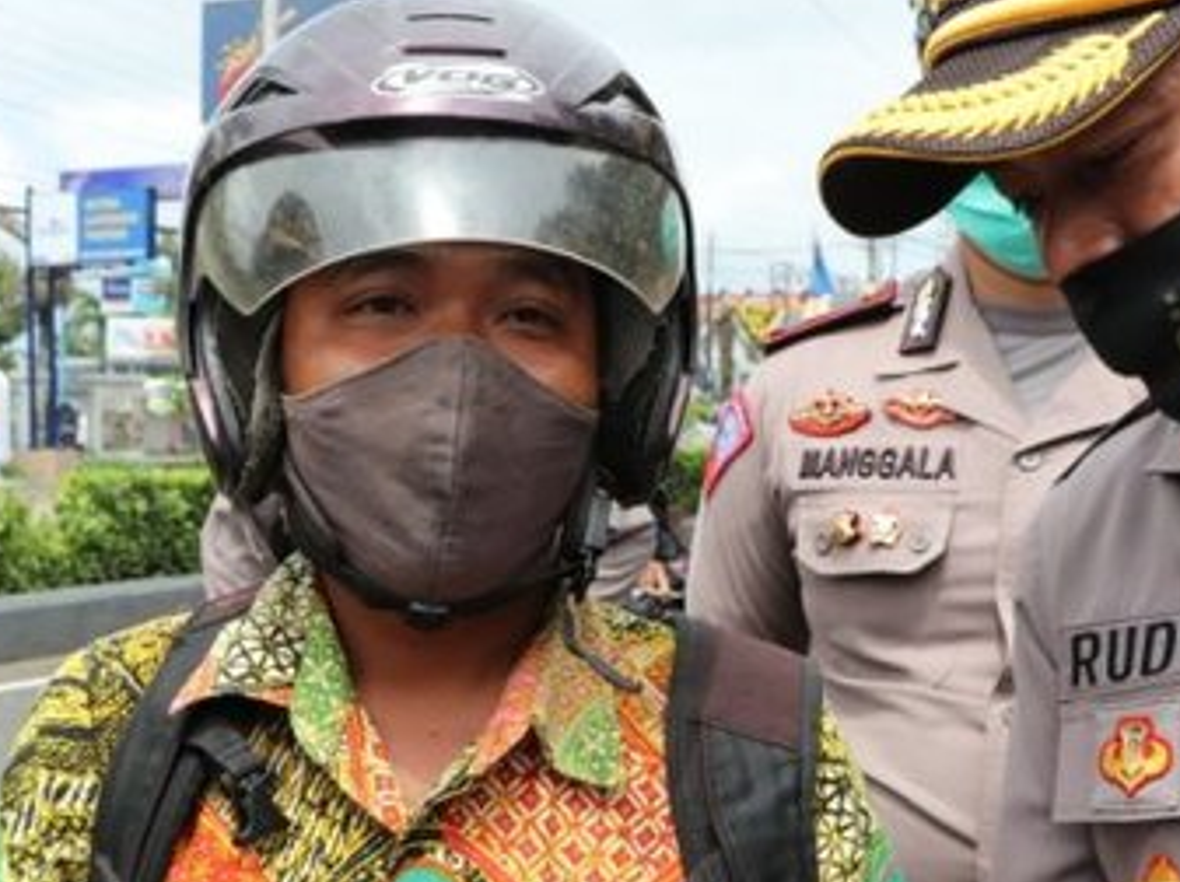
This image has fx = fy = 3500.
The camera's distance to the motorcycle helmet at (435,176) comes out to 1.6 m.
